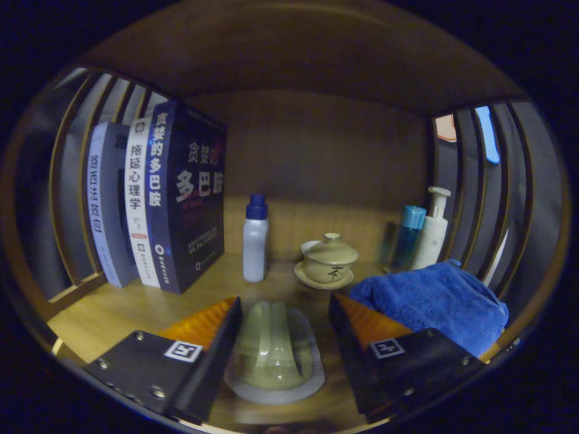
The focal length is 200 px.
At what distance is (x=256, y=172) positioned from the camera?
33.4 centimetres

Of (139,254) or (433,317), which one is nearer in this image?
(433,317)

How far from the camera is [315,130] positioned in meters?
0.317

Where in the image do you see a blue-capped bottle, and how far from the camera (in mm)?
[409, 239], 270 mm

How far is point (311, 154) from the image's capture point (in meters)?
0.326

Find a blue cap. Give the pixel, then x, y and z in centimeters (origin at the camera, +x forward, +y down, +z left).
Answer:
(257, 211), at (24.8, -0.9, 4.1)

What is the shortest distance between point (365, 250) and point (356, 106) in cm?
32.1

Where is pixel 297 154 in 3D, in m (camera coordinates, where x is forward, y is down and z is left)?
(0.327, -0.124, -0.014)

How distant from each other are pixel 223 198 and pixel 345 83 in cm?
32.2

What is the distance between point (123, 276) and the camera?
18.3 cm

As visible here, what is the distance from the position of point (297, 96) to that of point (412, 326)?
1.348 ft

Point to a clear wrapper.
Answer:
(274, 356)

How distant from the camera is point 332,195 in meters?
0.342

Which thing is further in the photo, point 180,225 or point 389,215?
point 389,215

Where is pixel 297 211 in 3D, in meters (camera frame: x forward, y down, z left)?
(0.349, -0.012, -0.014)

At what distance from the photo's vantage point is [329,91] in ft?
0.943

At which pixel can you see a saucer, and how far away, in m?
(323,286), 0.245 m

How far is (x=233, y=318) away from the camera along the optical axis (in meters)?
0.109

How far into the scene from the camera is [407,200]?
0.341m

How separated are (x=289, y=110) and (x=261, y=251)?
28.1cm

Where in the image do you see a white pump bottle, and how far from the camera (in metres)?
(432, 231), 0.254 metres

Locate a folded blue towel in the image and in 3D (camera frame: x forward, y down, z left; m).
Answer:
[439,302], at (0.133, 0.093, -0.147)

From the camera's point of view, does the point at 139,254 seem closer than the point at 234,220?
Yes
